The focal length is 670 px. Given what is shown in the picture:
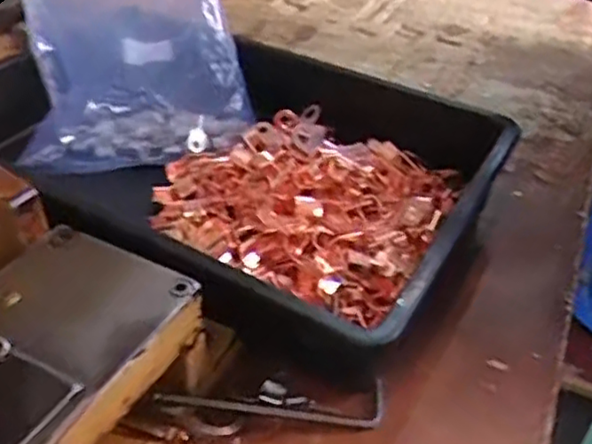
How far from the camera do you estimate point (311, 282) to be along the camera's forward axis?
0.378 meters

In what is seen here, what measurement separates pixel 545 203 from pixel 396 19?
1.233ft

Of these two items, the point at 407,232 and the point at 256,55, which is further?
the point at 256,55

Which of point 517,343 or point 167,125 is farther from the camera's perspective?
point 167,125

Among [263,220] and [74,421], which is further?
[263,220]

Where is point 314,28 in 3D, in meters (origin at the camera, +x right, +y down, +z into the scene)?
(0.022, -0.222, 0.769)

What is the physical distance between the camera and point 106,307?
298 mm

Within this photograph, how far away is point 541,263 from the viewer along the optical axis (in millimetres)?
463

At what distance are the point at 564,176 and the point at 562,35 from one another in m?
0.318

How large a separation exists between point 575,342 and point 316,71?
0.279 meters

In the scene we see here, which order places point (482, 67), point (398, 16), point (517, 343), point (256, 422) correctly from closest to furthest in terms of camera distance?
1. point (256, 422)
2. point (517, 343)
3. point (482, 67)
4. point (398, 16)

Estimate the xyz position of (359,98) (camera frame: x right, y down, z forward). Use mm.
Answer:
(48, -95, 512)

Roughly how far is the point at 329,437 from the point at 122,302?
0.420 feet

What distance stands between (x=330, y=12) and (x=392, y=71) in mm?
160

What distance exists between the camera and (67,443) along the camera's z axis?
25.2 cm

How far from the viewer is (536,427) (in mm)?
350

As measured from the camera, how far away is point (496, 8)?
2.778 feet

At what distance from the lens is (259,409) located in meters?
0.347

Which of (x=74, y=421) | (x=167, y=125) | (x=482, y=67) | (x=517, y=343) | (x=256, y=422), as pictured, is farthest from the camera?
(x=482, y=67)

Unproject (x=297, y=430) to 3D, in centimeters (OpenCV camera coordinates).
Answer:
(0.1, 10.7, 34.4)

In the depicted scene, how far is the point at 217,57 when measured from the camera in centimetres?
52.7

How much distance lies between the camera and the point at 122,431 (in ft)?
1.056

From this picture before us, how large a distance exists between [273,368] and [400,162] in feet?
0.639
